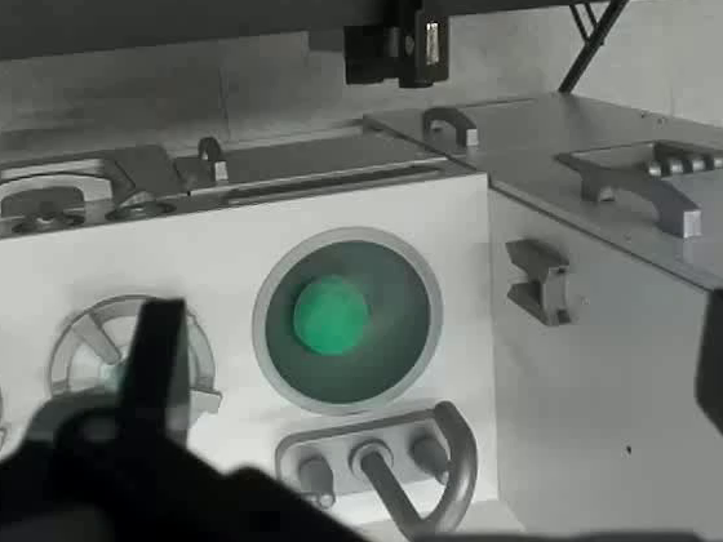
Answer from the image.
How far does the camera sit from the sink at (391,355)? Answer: 78.5 cm
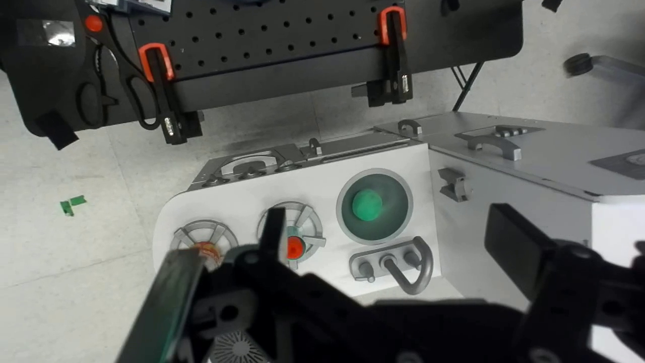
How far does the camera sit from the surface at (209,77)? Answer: 41.2 cm
